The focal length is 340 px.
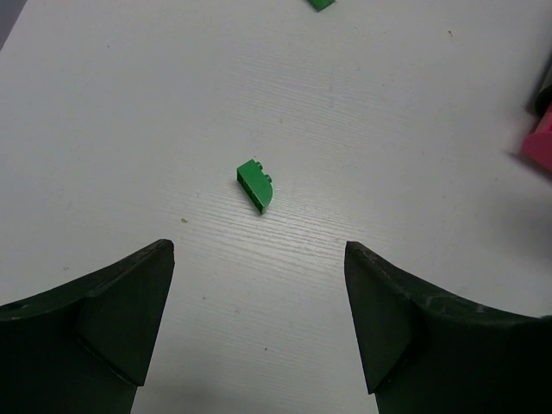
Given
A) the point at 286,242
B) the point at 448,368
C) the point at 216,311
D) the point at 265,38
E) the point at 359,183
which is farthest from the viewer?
the point at 265,38

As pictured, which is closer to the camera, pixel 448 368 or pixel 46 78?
pixel 448 368

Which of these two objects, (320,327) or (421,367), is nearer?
(421,367)

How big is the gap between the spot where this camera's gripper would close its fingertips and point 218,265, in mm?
196

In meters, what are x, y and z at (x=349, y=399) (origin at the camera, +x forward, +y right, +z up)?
(0.316, 0.076, -0.178)

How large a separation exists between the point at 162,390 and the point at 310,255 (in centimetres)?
18.6

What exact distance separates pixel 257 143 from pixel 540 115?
0.349 meters

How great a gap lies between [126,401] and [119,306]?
3.2 centimetres

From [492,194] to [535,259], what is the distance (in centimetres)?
8.2

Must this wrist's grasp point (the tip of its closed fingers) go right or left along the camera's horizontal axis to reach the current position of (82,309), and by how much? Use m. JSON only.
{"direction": "left", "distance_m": 0.039}

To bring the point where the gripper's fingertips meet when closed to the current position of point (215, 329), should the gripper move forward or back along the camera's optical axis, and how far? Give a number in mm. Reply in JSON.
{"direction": "forward", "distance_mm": 172}

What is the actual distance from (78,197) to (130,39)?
7.65 inches

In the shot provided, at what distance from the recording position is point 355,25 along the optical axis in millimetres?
421

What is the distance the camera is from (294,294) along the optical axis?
336mm

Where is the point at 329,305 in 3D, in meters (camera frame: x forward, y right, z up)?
(0.336, 0.059, -0.095)

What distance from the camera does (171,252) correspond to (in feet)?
0.492

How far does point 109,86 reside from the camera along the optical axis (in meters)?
0.373

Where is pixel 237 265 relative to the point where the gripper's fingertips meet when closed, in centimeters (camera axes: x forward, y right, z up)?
(18.8, -2.6, -3.8)

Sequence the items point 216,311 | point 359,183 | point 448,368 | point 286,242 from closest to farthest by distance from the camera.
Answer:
point 448,368
point 216,311
point 286,242
point 359,183

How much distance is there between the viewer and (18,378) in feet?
0.204

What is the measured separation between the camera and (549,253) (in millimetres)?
370

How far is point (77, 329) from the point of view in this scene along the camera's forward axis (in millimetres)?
77

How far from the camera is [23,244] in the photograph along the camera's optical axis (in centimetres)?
32.5

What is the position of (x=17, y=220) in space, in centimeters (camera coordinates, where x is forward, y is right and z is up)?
(33.0, -24.8, -1.0)

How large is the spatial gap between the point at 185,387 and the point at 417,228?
0.281 meters

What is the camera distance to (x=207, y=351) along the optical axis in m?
0.316

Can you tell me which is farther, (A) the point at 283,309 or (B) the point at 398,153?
(B) the point at 398,153
